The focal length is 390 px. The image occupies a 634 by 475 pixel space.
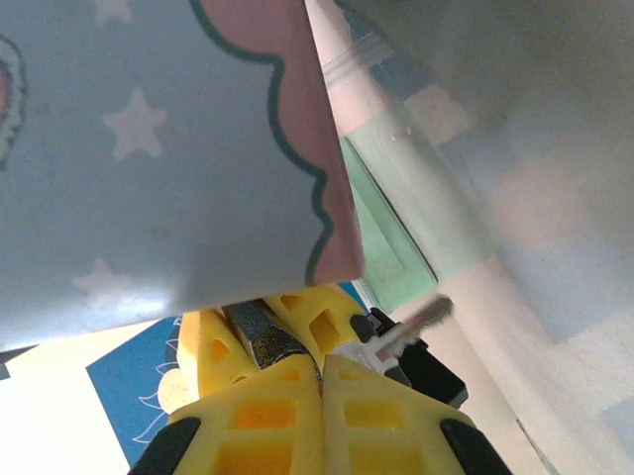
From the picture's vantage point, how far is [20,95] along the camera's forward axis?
0.063 meters

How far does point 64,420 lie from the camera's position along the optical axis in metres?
0.843

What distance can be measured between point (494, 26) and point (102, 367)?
996 millimetres

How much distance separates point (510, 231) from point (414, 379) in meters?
0.070

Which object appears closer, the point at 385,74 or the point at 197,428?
the point at 197,428

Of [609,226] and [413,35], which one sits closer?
[609,226]

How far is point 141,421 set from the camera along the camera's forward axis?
0.824m

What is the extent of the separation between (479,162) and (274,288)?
7.2 cm

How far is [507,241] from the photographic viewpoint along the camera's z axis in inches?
5.16

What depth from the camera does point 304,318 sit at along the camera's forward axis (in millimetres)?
113

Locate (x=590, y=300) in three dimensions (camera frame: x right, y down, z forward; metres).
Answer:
(0.068, 0.016, 0.095)

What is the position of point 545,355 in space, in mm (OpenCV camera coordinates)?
(106, 55, 178)

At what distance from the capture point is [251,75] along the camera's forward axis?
6.3 cm

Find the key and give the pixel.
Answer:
[416, 322]

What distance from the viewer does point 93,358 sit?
0.850m

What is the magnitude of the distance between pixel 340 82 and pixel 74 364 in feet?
2.917

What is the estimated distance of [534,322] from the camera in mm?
161

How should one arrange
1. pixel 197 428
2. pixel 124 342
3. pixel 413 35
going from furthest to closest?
pixel 124 342, pixel 413 35, pixel 197 428
